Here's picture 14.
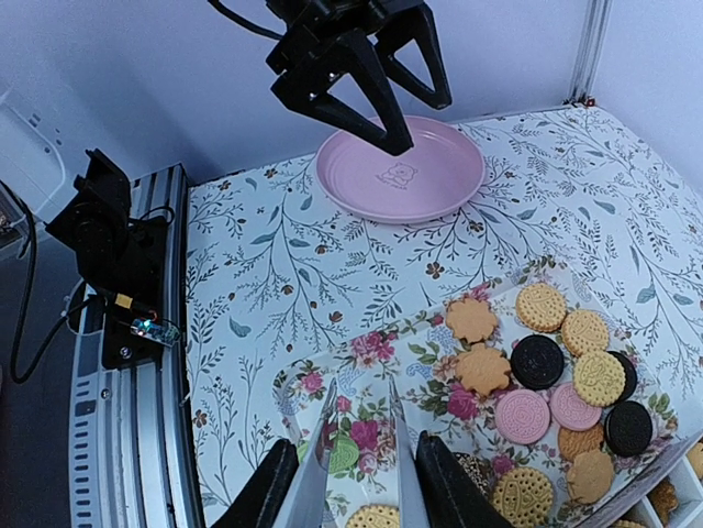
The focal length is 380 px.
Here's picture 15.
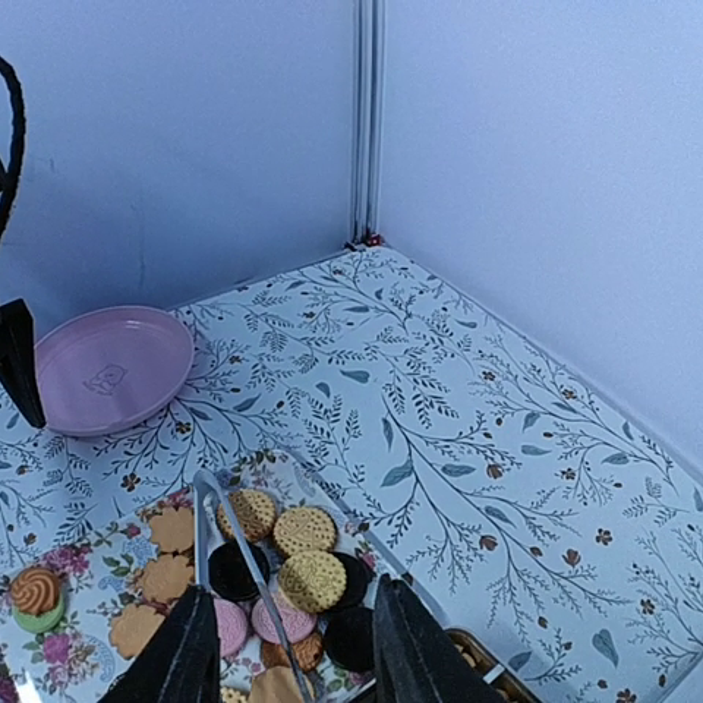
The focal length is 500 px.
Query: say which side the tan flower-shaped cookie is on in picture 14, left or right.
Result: Right.
